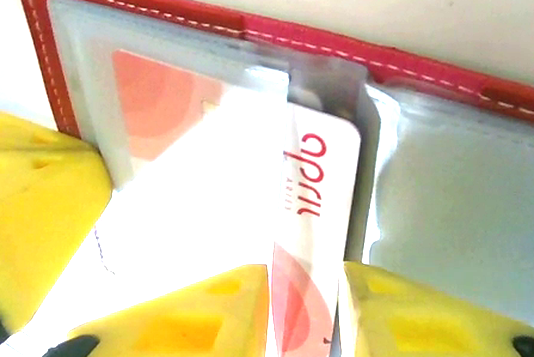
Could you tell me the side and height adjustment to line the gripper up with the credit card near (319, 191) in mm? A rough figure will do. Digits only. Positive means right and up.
3, 18
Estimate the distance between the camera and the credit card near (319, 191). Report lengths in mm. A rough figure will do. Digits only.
92
